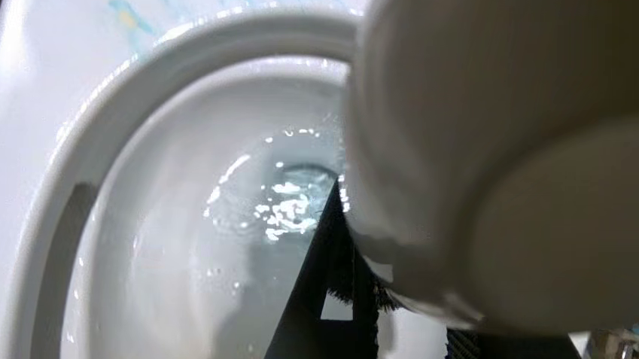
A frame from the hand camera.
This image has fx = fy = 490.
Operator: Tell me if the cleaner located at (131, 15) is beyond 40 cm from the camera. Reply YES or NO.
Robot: NO
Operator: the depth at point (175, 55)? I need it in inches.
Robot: 12.1 in
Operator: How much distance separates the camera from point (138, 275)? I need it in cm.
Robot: 38.3 cm
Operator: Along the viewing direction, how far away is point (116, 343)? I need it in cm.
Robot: 35.8 cm
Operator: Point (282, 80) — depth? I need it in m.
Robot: 0.371 m
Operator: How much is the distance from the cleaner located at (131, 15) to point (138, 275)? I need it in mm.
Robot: 193 mm
